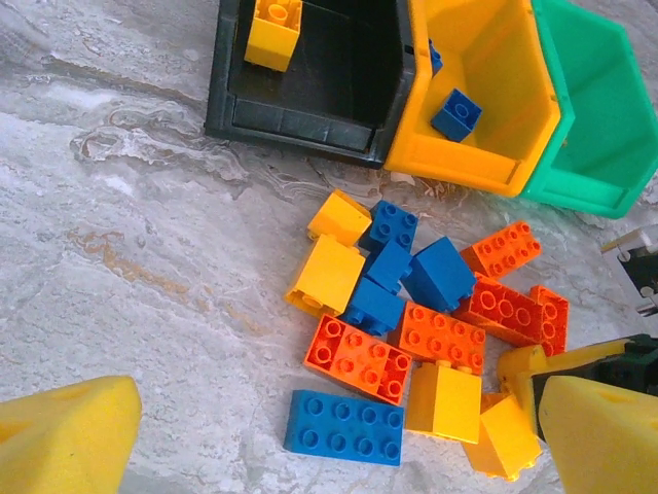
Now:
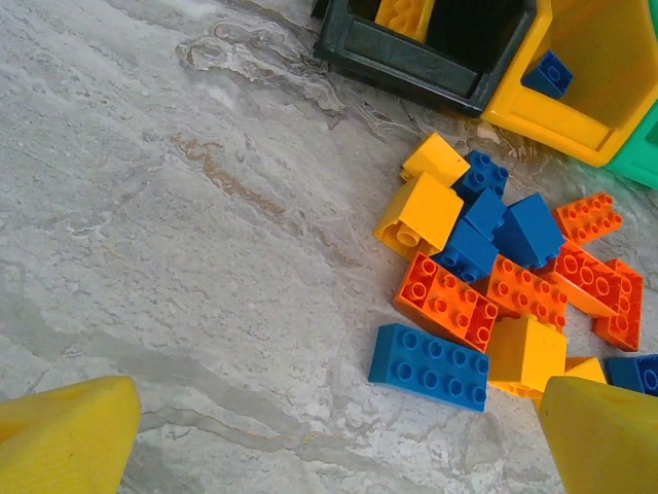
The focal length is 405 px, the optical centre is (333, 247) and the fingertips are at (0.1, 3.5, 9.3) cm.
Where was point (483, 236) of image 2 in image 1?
[387, 290]
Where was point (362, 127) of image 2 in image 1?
[268, 191]
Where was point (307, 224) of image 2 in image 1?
[214, 299]
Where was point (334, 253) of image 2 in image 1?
[242, 324]
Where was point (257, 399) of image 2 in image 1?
[167, 484]
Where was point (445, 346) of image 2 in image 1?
[353, 407]
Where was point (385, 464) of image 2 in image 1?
out of view
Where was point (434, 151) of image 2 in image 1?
[334, 211]
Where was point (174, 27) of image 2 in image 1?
[68, 122]
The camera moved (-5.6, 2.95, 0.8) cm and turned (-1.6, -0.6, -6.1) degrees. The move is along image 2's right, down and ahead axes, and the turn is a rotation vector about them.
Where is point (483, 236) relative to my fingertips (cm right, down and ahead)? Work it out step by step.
Match in image 1: (387, 290)
Lens distortion: small
Without the rotation = (387, 290) rotated by (1.6, 0.6, 6.1) degrees = (387, 284)
Parallax in x = 387 - 483 = -96 px
Pixels from centre = 387 - 333 = 54 px
Depth = (focal length × move right - pixels from centre × move ahead) / parallax = (405 × (-5.6) - 54 × 0.8) / (-96) = (-2268 - 43.2) / (-96) = -2311.2 / (-96) = 24.1 cm
Right of the camera = (x - centre x) × depth / focal length = (483 - 333) × 24.1 / 405 = 8.9 cm
Down from the camera = (y - centre y) × depth / focal length = (236 - 247) × 24.1 / 405 = -0.7 cm
From the fingertips = (right, down, depth) - fingertips = (8.9, -0.7, 24.1) - (0.1, 3.5, 9.3) = (8.8, -4.2, 14.8) cm
If I closed now, would that point be between the fingertips? no
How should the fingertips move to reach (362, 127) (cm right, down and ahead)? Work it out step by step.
Match in image 1: (268, 191)
Lens distortion: small
Without the rotation = (268, 191) rotated by (1.6, 0.6, 6.1) degrees = (279, 173)
Parallax in x = 279 - 362 = -83 px
Pixels from centre = 279 - 333 = -54 px
Depth = (focal length × move right - pixels from centre × move ahead) / parallax = (405 × (-5.6) - (-54) × 0.8) / (-83) = (-2268 - (-43.2)) / (-83) = -2224.8 / (-83) = 26.8 cm
Right of the camera = (x - centre x) × depth / focal length = (362 - 333) × 26.8 / 405 = 1.9 cm
Down from the camera = (y - centre y) × depth / focal length = (127 - 247) × 26.8 / 405 = -7.9 cm
From the fingertips = (right, down, depth) - fingertips = (1.9, -7.9, 26.8) - (0.1, 3.5, 9.3) = (1.8, -11.4, 17.5) cm
If I closed now, would that point be between the fingertips? no
